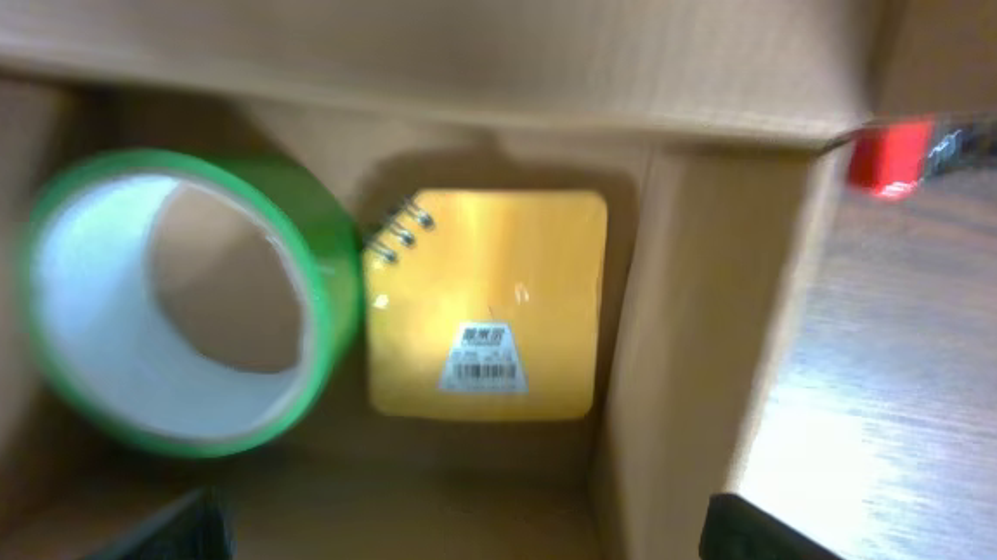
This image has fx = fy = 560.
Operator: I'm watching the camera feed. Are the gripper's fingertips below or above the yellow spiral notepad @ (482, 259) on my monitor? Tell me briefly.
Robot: In the camera image, the gripper's fingertips are below the yellow spiral notepad @ (482, 259).
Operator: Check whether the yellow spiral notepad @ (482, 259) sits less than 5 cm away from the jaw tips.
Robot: no
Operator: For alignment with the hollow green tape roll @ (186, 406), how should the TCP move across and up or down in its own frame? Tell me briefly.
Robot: The gripper should go 9.3 cm left and 3.4 cm down.
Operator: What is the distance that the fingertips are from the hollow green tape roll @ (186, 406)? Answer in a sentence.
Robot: The distance from the fingertips to the hollow green tape roll @ (186, 406) is 12.9 cm.
